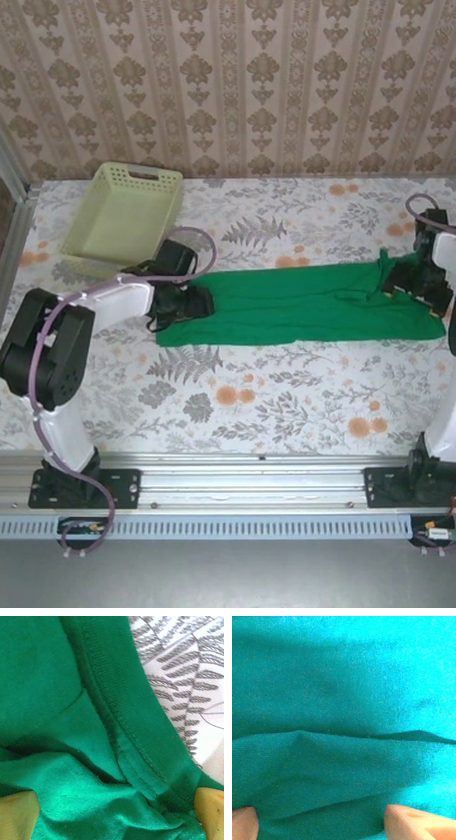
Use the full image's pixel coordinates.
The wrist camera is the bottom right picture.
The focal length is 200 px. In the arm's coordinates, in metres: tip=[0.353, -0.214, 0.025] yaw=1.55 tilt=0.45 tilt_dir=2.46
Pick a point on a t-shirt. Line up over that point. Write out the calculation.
T-shirt: pixel (314, 771)
Going straight down, the gripper lands at: (320, 814)
Error right in the picture ≈ -0.003 m
Error up in the picture ≈ 0.021 m
Picture right, in the arm's axes = (cos(yaw), sin(yaw)) = (cos(1.55), sin(1.55)) = (0.021, 1.000)
Picture up, in the arm's axes = (-sin(yaw), cos(yaw)) = (-1.000, 0.021)
Move = error right × picture right + error up × picture up = -0.003 × (0.021, 1.000) + 0.021 × (-1.000, 0.021) = (-0.021, -0.003) m
Goal = tip + move = (0.353, -0.214) + (-0.021, -0.003) = (0.332, -0.217) m
Distance to move = √((-0.021)² + (-0.003)²) = 0.021 m
Lined up to begin with (within 0.02 m)? 0.021 ≥ 0.02, so no
